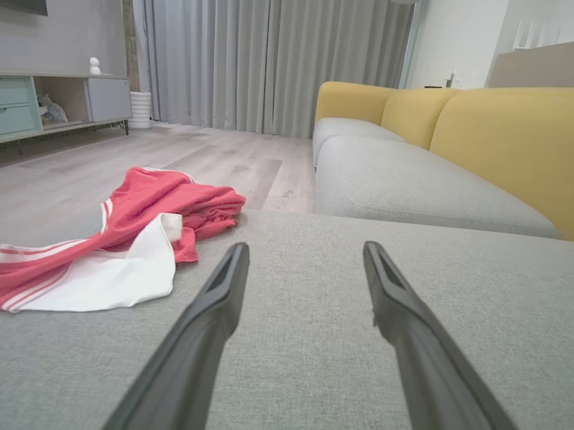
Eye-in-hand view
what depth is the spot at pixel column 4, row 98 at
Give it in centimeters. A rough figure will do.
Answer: 162 cm
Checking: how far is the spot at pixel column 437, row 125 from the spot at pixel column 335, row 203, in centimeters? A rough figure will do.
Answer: 115 cm
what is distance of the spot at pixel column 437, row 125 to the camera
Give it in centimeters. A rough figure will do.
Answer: 155 cm
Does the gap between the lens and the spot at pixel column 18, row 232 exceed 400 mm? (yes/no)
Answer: yes
